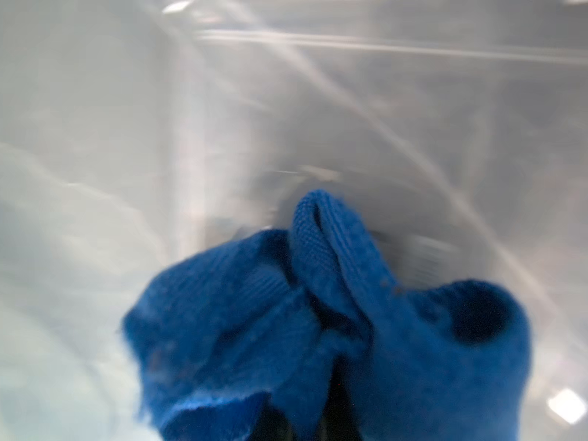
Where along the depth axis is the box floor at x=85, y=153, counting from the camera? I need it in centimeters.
I'd estimate 10 cm.
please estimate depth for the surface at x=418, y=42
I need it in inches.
It's about 3 in away.
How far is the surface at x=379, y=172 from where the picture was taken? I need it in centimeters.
I'd say 9 cm.
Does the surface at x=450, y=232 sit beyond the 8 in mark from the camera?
no
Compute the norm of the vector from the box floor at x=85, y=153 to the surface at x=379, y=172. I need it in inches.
They're about 5 in apart.
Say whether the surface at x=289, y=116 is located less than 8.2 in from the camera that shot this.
yes
